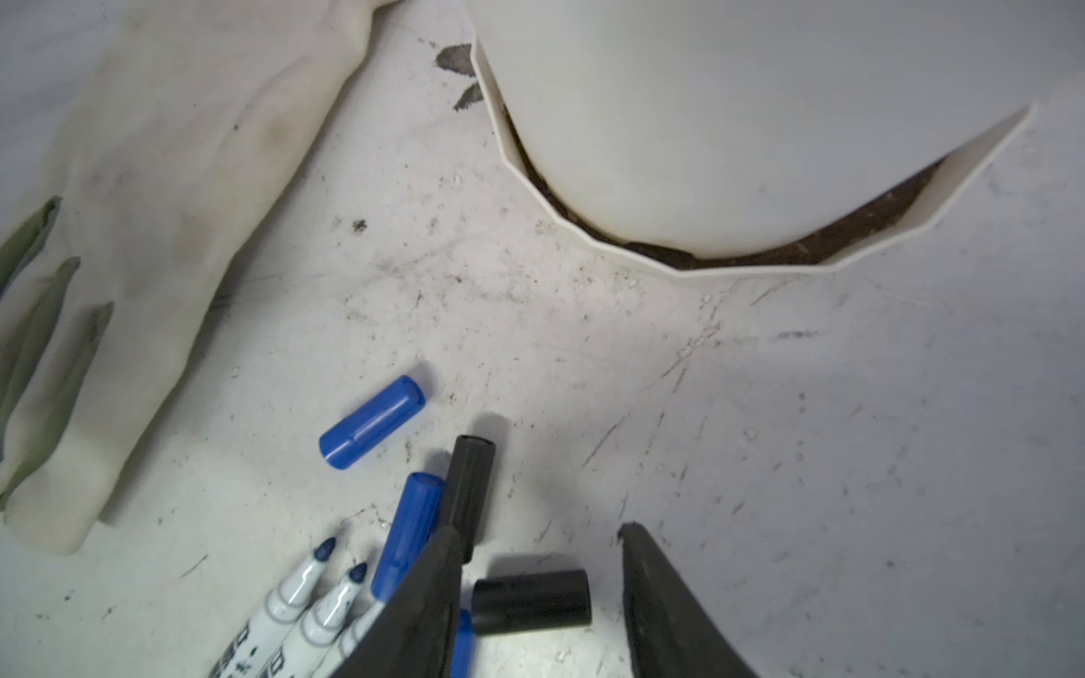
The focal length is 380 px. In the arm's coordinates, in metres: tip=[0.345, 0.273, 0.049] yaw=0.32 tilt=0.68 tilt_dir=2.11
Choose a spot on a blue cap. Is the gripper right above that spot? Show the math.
Blue cap: at (397, 403)
Spot straight below the gripper: (547, 515)
Gap right in the picture ~ -0.049 m
Gap up in the picture ~ 0.034 m
Picture right, in the arm's axes = (cos(yaw), sin(yaw)) = (cos(0.32), sin(0.32)) = (0.949, 0.315)
Picture up, in the arm's axes = (-sin(yaw), cos(yaw)) = (-0.315, 0.949)
Move = gap right * picture right + gap up * picture up = -0.049 * (0.949, 0.315) + 0.034 * (-0.315, 0.949) = (-0.057, 0.017) m
Goal = tip + move = (0.345, 0.273) + (-0.057, 0.017) = (0.288, 0.290) m
Distance to move = sqrt((-0.057)**2 + 0.017**2) = 0.059 m
Lined up (within 0.02 m)? 0.059 >= 0.02, so no
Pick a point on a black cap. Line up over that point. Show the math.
Black cap: at (525, 601)
Spot straight below the gripper: (547, 515)
Gap right in the picture ~ -0.005 m
Gap up in the picture ~ -0.019 m
Picture right, in the arm's axes = (cos(yaw), sin(yaw)) = (cos(0.32), sin(0.32)) = (0.949, 0.315)
Picture up, in the arm's axes = (-sin(yaw), cos(yaw)) = (-0.315, 0.949)
Move = gap right * picture right + gap up * picture up = -0.005 * (0.949, 0.315) + (-0.019) * (-0.315, 0.949) = (0.001, -0.020) m
Goal = tip + move = (0.345, 0.273) + (0.001, -0.020) = (0.346, 0.253) m
Distance to move = sqrt(0.001**2 + (-0.020)**2) = 0.02002 m
Lined up before the move (within 0.02 m)? 0.02002 >= 0.02, so no
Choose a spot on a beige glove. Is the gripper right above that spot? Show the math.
Beige glove: at (190, 128)
Spot straight below the gripper: (547, 515)
Gap right in the picture ~ -0.141 m
Gap up in the picture ~ 0.136 m
Picture right, in the arm's axes = (cos(yaw), sin(yaw)) = (cos(0.32), sin(0.32)) = (0.949, 0.315)
Picture up, in the arm's axes = (-sin(yaw), cos(yaw)) = (-0.315, 0.949)
Move = gap right * picture right + gap up * picture up = -0.141 * (0.949, 0.315) + 0.136 * (-0.315, 0.949) = (-0.177, 0.085) m
Goal = tip + move = (0.345, 0.273) + (-0.177, 0.085) = (0.168, 0.358) m
Distance to move = sqrt((-0.177)**2 + 0.085**2) = 0.196 m
Lined up (within 0.02 m)? 0.196 >= 0.02, so no
